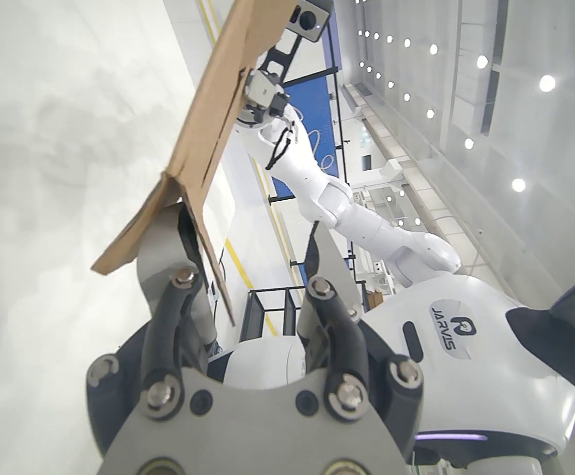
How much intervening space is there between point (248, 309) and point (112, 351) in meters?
2.068

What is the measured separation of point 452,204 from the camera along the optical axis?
4812 millimetres

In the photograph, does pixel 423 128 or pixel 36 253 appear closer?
pixel 36 253

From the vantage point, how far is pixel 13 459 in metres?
0.158

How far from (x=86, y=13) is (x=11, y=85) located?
18.6cm

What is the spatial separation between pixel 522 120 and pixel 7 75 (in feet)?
14.072

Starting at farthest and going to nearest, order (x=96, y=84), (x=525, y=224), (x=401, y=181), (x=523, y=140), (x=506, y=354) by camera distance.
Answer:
(x=401, y=181), (x=525, y=224), (x=523, y=140), (x=506, y=354), (x=96, y=84)

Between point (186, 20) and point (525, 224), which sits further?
point (525, 224)

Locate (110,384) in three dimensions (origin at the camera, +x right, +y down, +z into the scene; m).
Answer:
(-0.048, 0.040, 0.061)

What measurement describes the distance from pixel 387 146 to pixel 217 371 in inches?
237.57

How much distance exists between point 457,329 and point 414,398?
0.415 metres

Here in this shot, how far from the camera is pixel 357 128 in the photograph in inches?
224.51

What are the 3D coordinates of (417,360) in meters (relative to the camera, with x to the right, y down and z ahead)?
(0.205, 0.194, 0.414)

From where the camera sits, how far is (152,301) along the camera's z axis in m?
0.087

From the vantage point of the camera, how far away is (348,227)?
0.602 metres

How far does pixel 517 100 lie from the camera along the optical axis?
9.641ft

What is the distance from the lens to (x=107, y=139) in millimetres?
309

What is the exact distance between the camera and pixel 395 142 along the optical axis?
5694mm

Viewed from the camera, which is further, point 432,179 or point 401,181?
point 401,181

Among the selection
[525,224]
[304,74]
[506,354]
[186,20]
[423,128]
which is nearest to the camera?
[506,354]

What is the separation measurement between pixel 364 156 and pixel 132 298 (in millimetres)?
6090

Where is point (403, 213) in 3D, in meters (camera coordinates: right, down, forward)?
(2.499, -0.522, 5.595)

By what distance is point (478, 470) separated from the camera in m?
0.351
